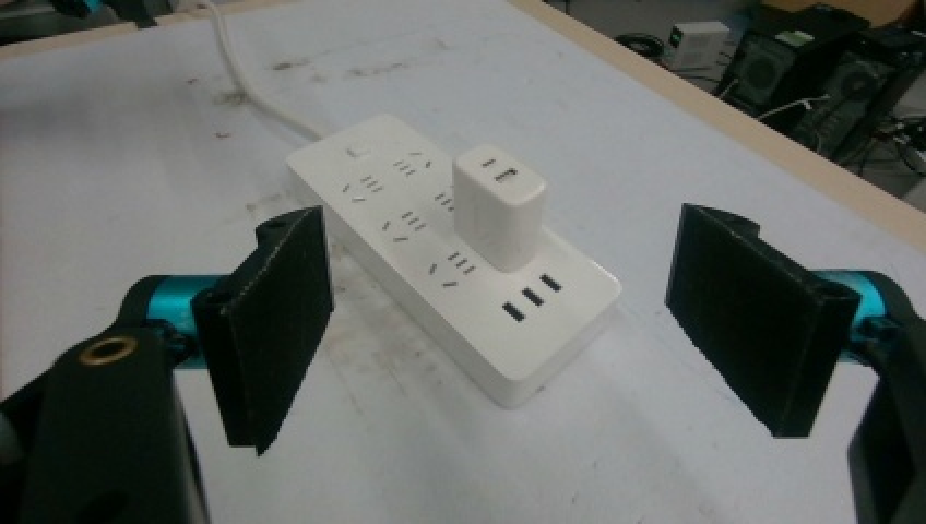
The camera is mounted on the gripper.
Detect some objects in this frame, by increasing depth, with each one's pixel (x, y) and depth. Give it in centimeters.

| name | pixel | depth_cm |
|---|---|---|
| white charger adapter | [499, 199] | 22.2 |
| white power strip | [385, 193] | 29.0 |
| black computer tower | [874, 73] | 124.5 |
| black computer tower | [787, 60] | 125.0 |

